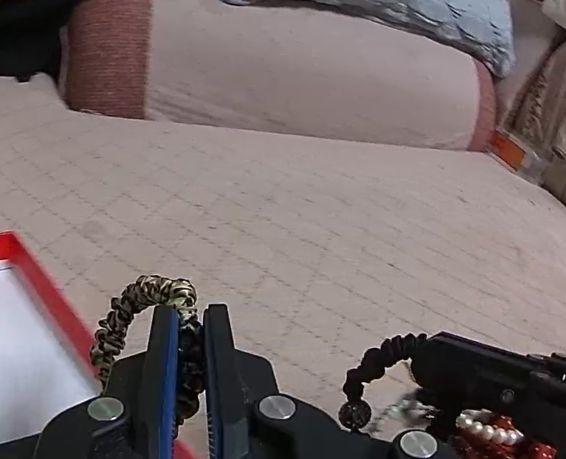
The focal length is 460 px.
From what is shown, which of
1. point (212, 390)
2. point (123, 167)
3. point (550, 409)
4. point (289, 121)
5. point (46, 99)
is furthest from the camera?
point (289, 121)

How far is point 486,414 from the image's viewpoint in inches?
5.87

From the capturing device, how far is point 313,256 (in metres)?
0.387

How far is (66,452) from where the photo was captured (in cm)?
6.3

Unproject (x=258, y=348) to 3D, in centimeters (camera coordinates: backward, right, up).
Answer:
(-28.3, -1.4, -7.5)

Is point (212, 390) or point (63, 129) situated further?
point (63, 129)

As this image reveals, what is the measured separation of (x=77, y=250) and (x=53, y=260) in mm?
20

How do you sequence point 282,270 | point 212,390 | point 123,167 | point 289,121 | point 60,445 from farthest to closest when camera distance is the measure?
point 289,121, point 123,167, point 282,270, point 212,390, point 60,445

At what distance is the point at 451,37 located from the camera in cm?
74.7

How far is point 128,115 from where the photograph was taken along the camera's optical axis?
1.755ft

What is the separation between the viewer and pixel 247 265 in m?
0.349

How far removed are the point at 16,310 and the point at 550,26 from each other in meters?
1.051

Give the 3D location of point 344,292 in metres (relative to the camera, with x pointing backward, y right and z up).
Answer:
(-0.359, 0.050, -0.050)

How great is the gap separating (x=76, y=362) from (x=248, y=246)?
18.3 cm

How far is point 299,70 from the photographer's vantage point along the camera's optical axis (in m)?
0.609

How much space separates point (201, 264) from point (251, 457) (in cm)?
26.7

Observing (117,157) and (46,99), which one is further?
(46,99)

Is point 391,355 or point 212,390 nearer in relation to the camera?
point 212,390

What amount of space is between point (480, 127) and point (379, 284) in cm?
59.8

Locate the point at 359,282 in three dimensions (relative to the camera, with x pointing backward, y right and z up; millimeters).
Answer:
(-378, 65, -44)

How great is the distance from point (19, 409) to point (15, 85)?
43.6 cm

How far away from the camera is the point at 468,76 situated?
0.786m

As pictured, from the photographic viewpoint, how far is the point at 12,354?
20.2 cm
